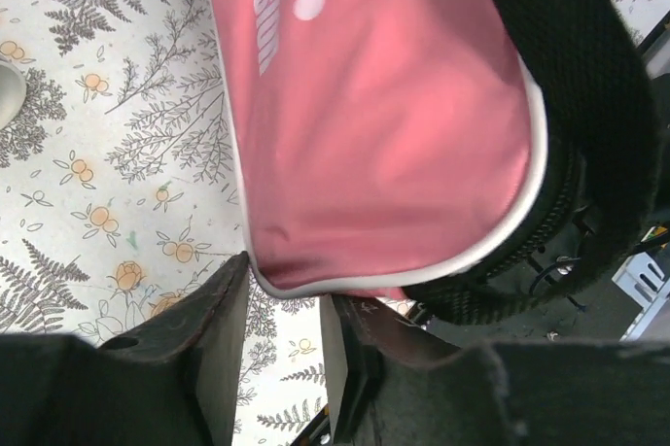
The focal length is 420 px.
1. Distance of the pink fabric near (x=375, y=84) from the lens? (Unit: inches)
4.4 inches.
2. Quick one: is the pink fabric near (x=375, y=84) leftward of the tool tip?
No.
